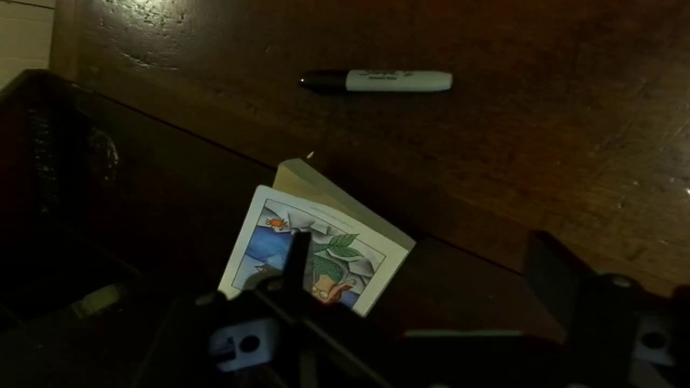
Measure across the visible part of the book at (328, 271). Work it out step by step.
Real span ≈ 13.5 cm
Opposite edges: (246, 216), (374, 303)
Apparent span = √((374 − 246)² + (303 − 216)²) = 155 px
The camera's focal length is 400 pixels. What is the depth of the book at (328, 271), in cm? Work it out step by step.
Distance = focal length × real span ÷ apparent span = 400 × 13.5 ÷ 155 = 34.8 cm
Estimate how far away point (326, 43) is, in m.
0.37
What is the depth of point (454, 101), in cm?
33.1
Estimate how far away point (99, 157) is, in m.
0.56
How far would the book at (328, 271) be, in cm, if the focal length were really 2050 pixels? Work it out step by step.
Distance = focal length × real span ÷ apparent span = 2050 × 13.5 ÷ 155 = 178.5 cm
